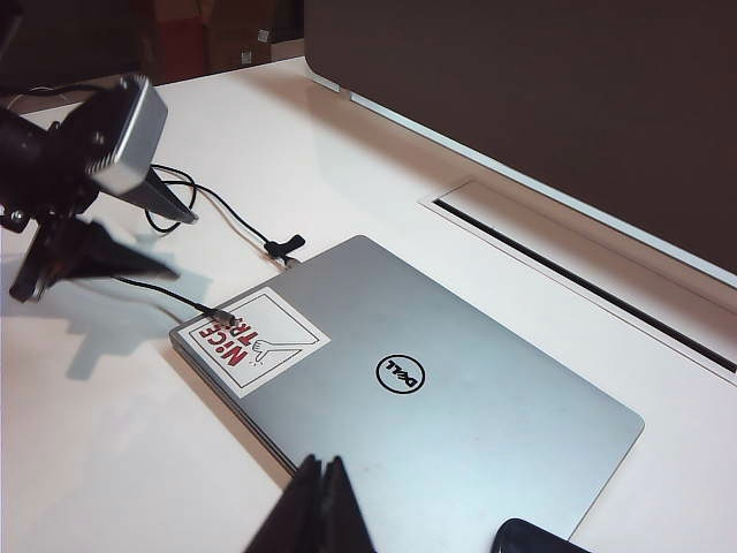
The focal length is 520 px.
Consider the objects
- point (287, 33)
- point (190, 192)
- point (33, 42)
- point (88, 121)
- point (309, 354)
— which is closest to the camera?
point (88, 121)

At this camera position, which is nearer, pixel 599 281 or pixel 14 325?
pixel 14 325

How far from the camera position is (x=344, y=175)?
0.71 meters

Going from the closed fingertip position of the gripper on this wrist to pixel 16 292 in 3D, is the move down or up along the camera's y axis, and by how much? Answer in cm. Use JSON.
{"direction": "up", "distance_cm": 2.7}

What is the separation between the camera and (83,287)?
1.616 ft

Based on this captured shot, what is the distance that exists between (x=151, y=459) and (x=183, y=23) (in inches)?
109.20

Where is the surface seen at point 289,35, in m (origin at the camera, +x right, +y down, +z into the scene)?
(-0.528, -1.476, 3.242)

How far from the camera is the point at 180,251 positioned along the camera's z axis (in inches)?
21.59

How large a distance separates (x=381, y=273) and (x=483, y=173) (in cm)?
31.0

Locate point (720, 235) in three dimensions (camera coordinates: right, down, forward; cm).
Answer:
(37.5, -4.2, 57.1)

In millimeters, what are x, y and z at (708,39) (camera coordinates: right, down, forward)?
(314, -221, 493)

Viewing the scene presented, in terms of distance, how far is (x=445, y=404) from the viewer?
40.6 centimetres

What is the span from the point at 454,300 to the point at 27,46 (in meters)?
2.94

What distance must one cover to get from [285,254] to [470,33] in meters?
0.38

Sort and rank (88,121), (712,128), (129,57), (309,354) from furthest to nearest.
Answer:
1. (129,57)
2. (712,128)
3. (309,354)
4. (88,121)

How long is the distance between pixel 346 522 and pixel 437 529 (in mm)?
284

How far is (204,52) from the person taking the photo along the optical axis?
2785 millimetres

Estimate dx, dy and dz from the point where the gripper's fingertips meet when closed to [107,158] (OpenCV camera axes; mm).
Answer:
(-137, -100, 191)

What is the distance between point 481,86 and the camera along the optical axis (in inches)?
27.44

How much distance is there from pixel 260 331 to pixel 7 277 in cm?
25.6

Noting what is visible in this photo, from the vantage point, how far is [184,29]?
265.0 cm

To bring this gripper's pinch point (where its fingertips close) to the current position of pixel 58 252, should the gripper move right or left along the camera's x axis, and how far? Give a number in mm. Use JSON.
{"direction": "left", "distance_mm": 186}

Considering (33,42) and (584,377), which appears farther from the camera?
(33,42)

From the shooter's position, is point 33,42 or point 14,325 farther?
point 33,42

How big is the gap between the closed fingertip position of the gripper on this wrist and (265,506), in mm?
289

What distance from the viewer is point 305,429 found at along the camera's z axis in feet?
1.24

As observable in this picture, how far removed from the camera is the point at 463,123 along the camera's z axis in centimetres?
74.8
